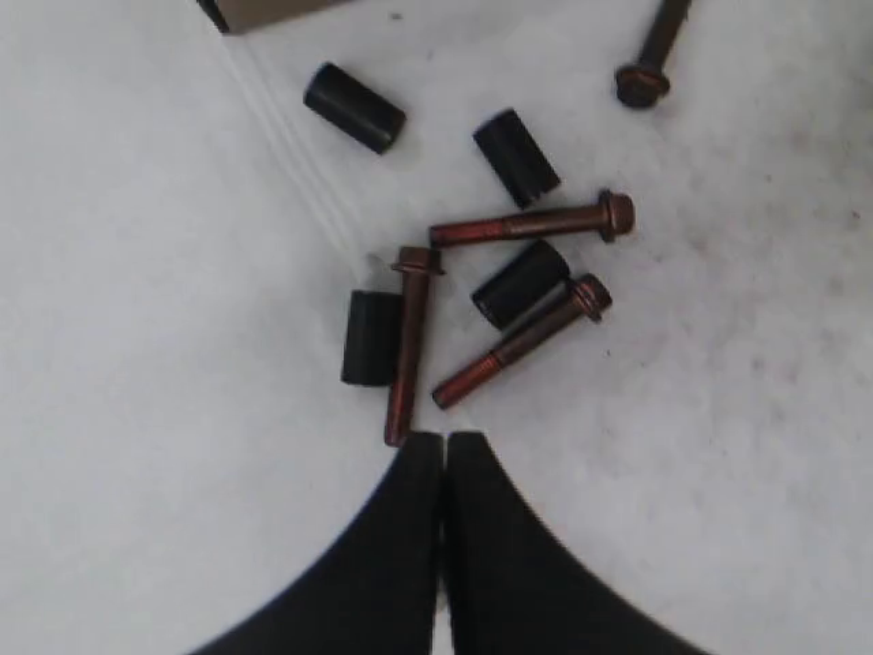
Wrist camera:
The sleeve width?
about 19 mm

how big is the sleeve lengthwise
about 33 mm

